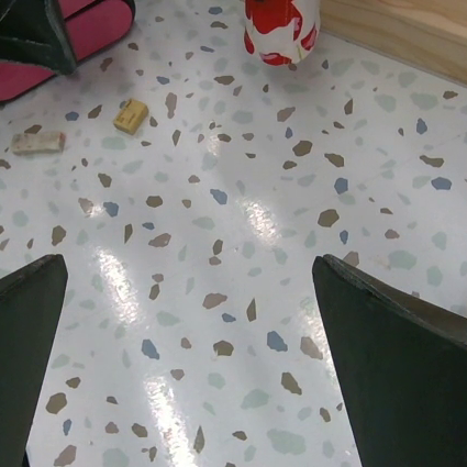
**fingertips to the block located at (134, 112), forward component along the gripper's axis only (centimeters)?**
27.0

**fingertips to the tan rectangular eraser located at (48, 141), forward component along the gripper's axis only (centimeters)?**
25.4

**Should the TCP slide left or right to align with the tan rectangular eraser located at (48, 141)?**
left

